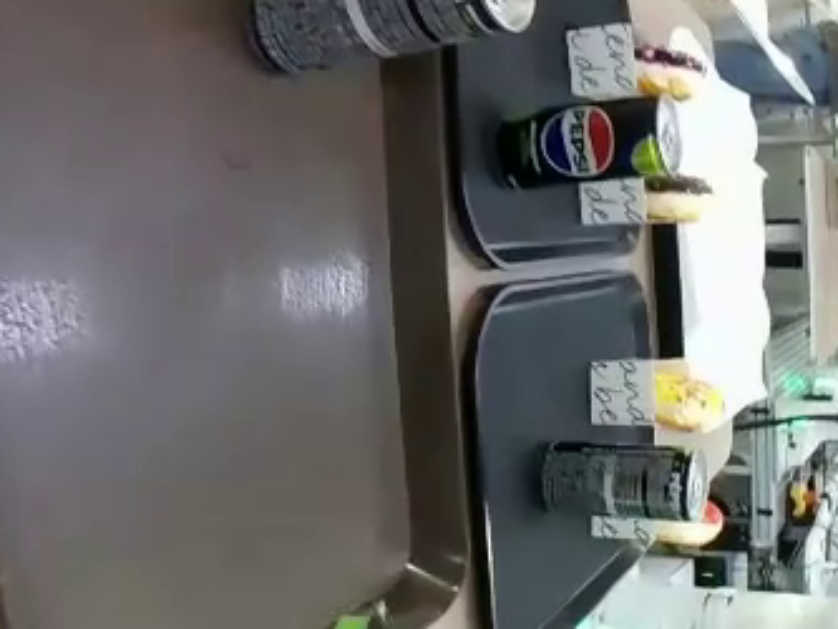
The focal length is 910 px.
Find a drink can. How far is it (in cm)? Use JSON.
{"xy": [630, 137], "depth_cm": 54.6}
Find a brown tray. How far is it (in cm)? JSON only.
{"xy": [195, 476], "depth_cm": 36.9}
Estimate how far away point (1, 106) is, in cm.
27.8
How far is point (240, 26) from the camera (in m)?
0.389
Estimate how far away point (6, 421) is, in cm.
28.3
